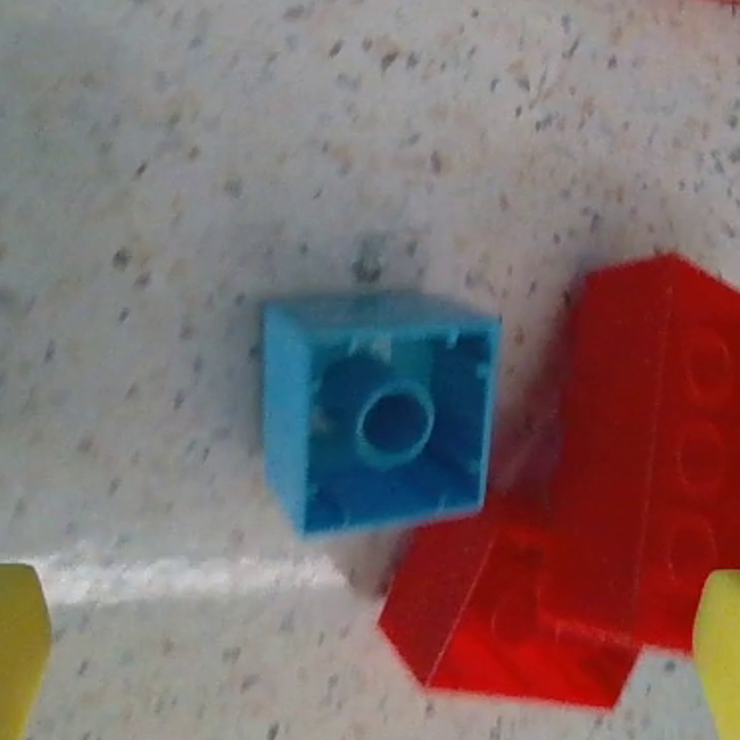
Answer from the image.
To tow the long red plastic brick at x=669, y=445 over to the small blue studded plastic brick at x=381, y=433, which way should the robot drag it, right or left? Left.
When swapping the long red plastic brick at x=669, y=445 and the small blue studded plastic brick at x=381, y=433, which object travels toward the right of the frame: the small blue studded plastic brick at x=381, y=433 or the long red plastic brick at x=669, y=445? The small blue studded plastic brick.
